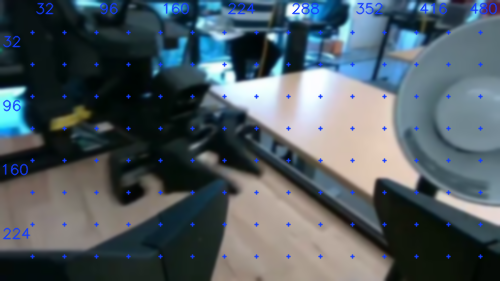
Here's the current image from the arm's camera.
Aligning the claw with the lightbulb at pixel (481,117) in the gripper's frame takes 13.6 cm to the right and 0.4 cm up.
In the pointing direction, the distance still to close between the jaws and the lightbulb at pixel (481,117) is 9.5 cm.
